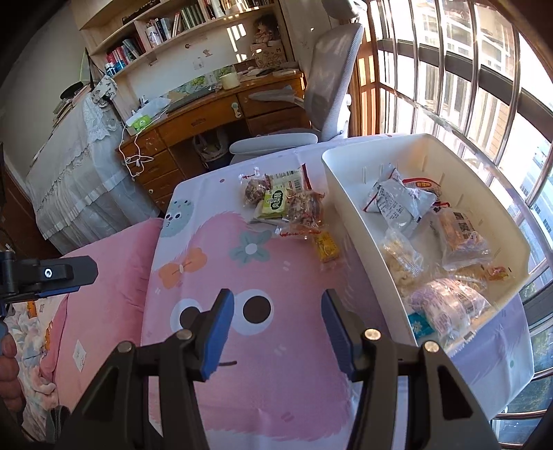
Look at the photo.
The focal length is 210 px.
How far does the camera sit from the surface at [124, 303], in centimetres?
50.3 cm.
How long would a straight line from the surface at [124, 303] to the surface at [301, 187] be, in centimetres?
approx 60.4 cm
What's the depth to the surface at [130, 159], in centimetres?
101.4 cm from the camera.
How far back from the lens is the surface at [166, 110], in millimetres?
1007 mm.
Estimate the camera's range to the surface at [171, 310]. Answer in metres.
Maybe 0.316 m.
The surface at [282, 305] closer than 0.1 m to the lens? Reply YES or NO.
NO
